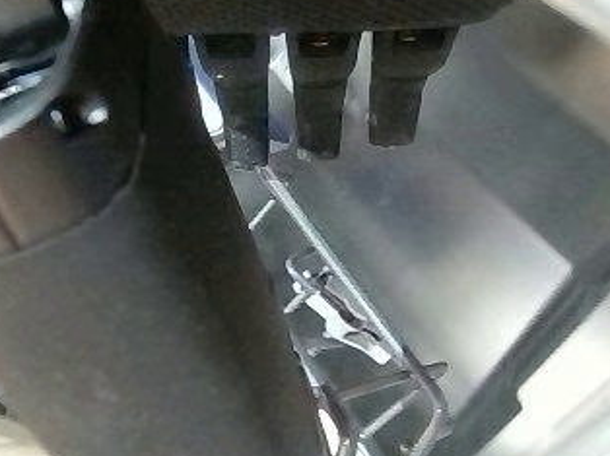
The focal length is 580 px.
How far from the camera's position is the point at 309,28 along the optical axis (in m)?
0.076

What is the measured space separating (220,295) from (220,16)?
0.113 ft

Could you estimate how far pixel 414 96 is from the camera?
0.135 meters

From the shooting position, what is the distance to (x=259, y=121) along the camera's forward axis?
0.502ft

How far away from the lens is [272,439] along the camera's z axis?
67 mm

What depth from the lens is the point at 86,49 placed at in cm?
4.6

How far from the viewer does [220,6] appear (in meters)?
0.068

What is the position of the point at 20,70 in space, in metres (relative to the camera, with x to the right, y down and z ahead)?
(-0.024, -0.013, 0.049)

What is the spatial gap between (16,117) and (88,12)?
0.035 ft

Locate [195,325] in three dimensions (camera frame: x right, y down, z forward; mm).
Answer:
(-11, 9, 56)

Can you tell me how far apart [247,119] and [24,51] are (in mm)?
104

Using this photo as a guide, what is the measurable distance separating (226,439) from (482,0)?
2.24 inches

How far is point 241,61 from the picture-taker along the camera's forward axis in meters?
0.127

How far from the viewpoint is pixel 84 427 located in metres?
0.059

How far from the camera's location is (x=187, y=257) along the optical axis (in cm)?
5.4

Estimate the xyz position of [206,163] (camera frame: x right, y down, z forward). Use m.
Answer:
(-0.010, -0.006, 0.058)
